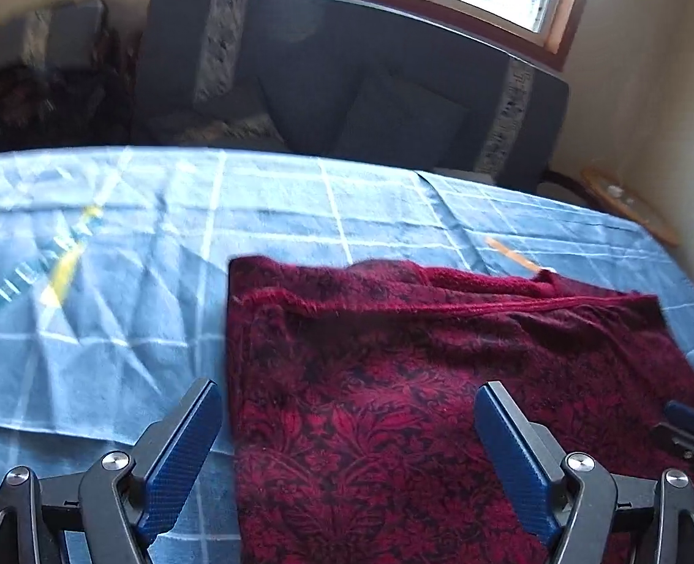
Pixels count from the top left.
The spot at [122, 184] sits 333 millimeters from the camera.
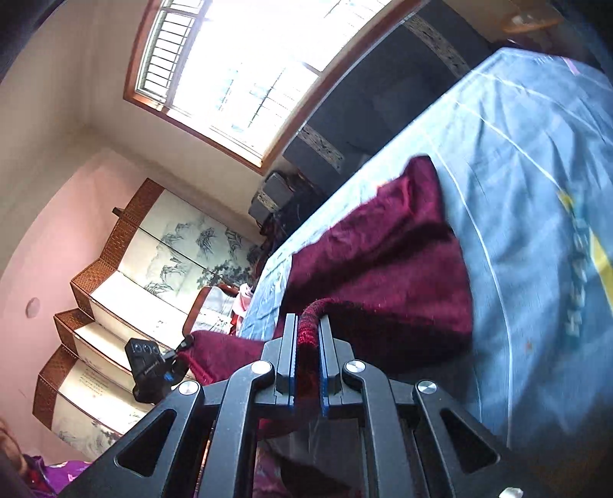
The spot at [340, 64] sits 1084 millimeters from the camera.
